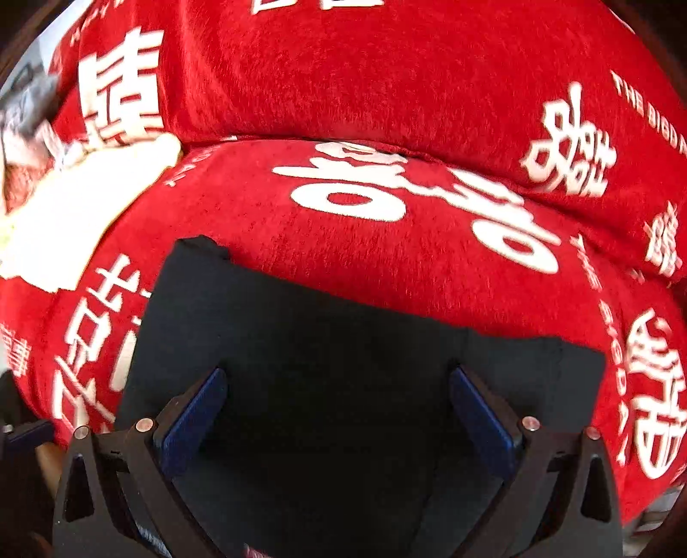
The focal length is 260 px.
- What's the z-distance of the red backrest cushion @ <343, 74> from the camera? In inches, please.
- About 9.7 in.
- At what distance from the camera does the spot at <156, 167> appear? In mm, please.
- About 330 mm.
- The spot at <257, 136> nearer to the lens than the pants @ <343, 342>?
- Nope.
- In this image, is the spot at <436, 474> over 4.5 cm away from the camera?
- Yep.
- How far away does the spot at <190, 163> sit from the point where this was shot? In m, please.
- It's 0.341 m away.
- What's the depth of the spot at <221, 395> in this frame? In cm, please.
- 10.8 cm or so.
